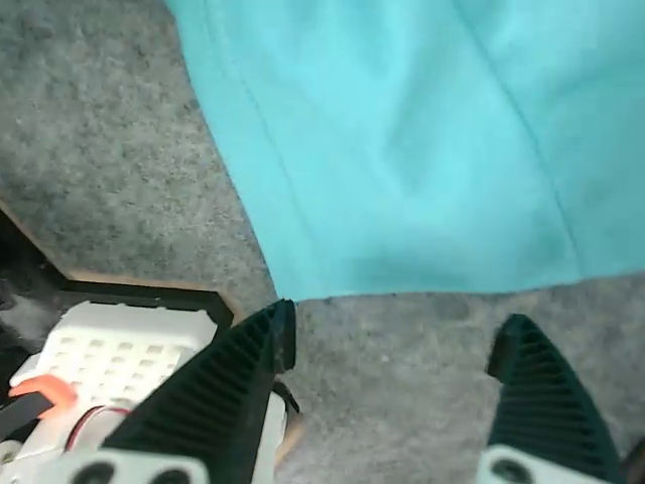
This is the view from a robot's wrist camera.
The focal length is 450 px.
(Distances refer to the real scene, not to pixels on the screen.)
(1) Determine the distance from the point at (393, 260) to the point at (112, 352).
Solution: 10.2 centimeters
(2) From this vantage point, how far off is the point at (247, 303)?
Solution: 16.7 centimeters
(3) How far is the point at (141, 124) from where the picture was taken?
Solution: 13.6 centimeters
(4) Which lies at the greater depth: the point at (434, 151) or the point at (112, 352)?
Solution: the point at (112, 352)
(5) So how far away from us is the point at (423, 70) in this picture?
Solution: 12.4 centimeters
